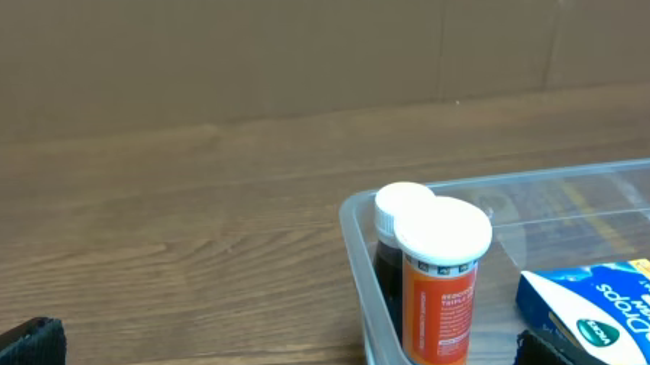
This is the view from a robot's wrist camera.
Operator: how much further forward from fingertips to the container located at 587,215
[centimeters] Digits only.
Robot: 17.3
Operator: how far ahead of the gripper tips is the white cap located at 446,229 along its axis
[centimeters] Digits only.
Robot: 7.1
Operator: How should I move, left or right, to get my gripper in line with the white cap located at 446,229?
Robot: right
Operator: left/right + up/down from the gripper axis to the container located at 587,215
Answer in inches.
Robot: right by 7.1, down by 2.8
